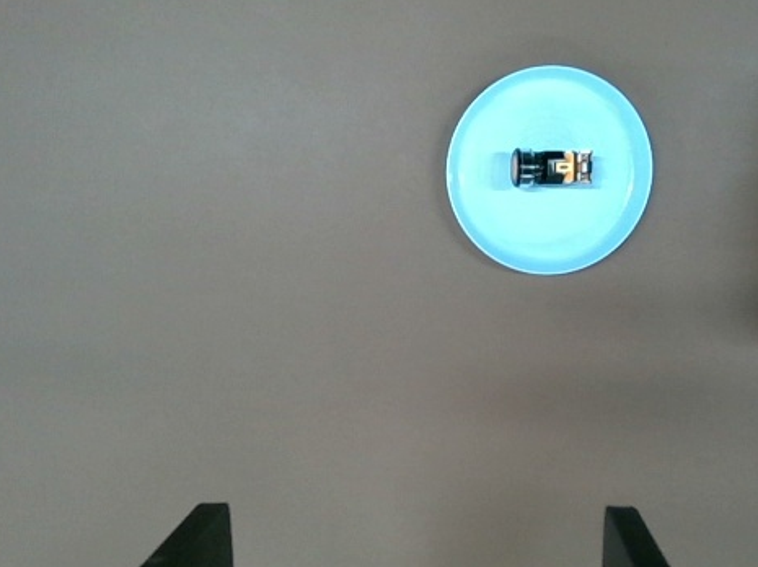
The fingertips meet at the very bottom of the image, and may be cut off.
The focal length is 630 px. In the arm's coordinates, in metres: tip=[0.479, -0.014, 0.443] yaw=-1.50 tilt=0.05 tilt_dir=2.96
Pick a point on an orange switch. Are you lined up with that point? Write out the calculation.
Orange switch: pixel (553, 167)
Going straight down, the gripper lands at: (452, 303)
Error right in the picture ≈ 0.092 m
Error up in the picture ≈ 0.124 m
Picture right, in the arm's axes = (cos(yaw), sin(yaw)) = (cos(-1.50), sin(-1.50)) = (0.071, -0.997)
Picture up, in the arm's axes = (-sin(yaw), cos(yaw)) = (0.997, 0.071)
Move = error right * picture right + error up * picture up = 0.092 * (0.071, -0.997) + 0.124 * (0.997, 0.071) = (0.130, -0.083) m
Goal = tip + move = (0.479, -0.014) + (0.130, -0.083) = (0.609, -0.097) m
Length of the move = sqrt(0.130^2 + (-0.083)^2) = 0.154 m
Lined up (within 0.02 m)? 0.154 >= 0.02, so no
